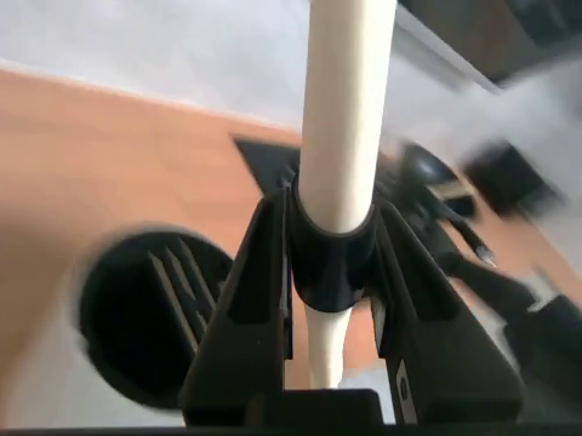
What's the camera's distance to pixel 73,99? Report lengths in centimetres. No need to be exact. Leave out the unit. 63
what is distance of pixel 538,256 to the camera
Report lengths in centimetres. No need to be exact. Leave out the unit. 159
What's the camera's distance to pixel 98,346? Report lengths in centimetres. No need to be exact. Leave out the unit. 23
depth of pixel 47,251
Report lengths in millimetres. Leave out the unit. 456
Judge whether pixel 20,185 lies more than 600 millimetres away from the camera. No.
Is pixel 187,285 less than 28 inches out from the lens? Yes.
